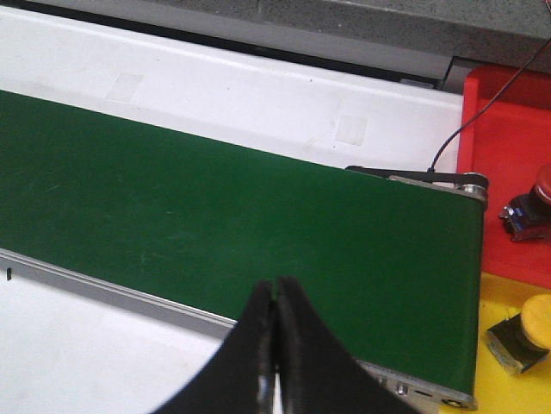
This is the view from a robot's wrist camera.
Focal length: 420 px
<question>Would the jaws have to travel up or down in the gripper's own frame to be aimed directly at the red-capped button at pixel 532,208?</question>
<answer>down</answer>
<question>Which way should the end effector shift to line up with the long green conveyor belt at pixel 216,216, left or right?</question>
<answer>left</answer>
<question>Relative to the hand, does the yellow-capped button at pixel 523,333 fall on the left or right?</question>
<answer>right</answer>
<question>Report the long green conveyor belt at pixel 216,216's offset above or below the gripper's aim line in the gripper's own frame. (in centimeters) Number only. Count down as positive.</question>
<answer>6.1</answer>
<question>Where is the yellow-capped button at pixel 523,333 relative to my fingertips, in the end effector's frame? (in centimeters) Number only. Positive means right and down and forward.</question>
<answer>[16.7, 11.6, 13.6]</answer>
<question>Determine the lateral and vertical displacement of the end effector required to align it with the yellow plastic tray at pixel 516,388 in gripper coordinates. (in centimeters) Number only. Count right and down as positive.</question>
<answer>[18.3, 17.8]</answer>
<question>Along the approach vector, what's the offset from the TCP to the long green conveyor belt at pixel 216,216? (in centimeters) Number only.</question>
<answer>21.1</answer>
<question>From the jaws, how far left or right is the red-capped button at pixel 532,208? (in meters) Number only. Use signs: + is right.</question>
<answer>0.216</answer>
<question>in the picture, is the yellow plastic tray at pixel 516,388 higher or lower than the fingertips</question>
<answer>lower</answer>
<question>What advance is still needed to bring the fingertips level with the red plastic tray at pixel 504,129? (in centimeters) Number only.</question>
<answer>35.2</answer>
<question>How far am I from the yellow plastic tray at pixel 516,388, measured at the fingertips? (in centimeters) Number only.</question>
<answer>29.7</answer>
